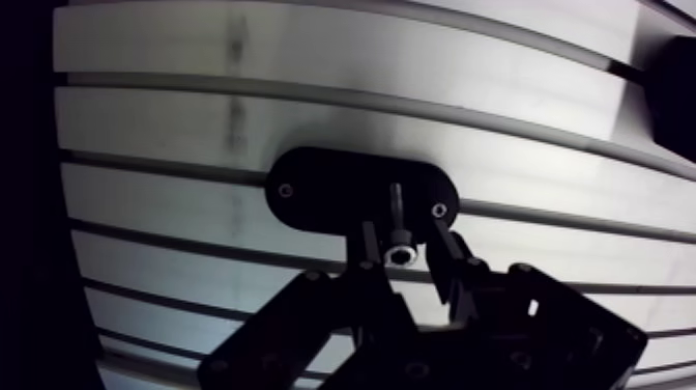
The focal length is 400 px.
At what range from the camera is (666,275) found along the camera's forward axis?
236 millimetres

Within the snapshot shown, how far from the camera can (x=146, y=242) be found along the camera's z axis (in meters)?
0.24

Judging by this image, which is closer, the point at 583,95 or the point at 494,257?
the point at 583,95

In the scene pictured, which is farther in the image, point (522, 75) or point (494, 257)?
point (494, 257)

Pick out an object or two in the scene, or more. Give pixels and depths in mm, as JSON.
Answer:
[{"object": "table", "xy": [166, 124], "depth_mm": 206}, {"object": "black oval plate", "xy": [320, 192], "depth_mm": 207}]

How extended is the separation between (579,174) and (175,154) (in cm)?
23.9

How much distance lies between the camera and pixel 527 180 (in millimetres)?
211

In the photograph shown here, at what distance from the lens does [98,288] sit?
258mm

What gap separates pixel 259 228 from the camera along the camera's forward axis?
22.9 centimetres

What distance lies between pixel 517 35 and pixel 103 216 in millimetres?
274

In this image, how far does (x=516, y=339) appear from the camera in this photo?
0.286ft

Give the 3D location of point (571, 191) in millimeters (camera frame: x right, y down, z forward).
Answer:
(146, -5, 212)

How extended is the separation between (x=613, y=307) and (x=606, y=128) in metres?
0.15

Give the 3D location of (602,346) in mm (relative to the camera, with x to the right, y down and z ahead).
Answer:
(81, 44, 93)

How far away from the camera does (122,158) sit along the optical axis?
0.721 feet

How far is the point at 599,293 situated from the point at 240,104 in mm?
280

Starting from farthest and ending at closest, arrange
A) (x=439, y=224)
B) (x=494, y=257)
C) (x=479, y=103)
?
(x=494, y=257) > (x=479, y=103) > (x=439, y=224)

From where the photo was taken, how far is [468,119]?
205mm
